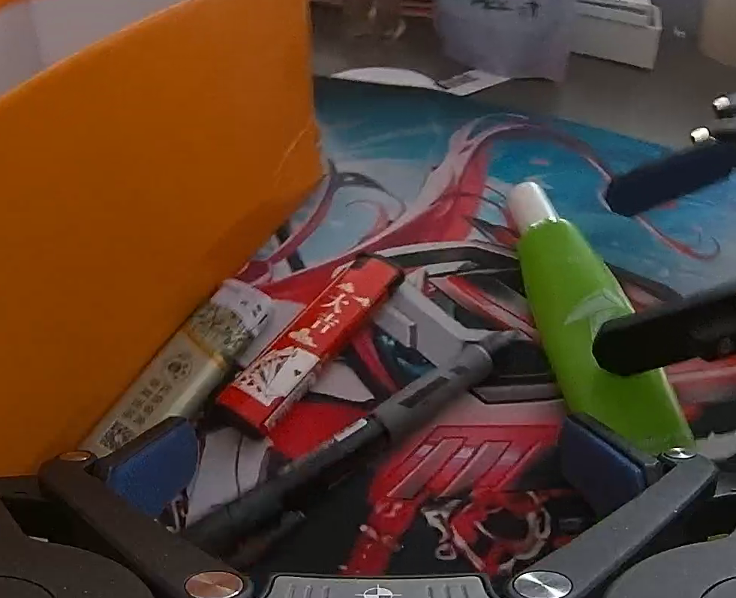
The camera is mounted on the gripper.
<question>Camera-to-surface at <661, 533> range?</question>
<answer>About 69 millimetres</answer>
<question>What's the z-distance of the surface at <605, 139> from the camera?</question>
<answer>About 277 millimetres</answer>
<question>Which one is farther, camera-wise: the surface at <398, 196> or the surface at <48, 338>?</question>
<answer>The surface at <398, 196></answer>
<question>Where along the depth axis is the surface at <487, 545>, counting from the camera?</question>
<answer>About 132 millimetres</answer>
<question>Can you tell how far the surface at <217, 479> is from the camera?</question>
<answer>About 146 millimetres</answer>
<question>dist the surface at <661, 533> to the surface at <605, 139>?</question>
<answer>About 255 millimetres</answer>
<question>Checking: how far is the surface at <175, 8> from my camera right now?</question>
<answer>About 128 millimetres</answer>
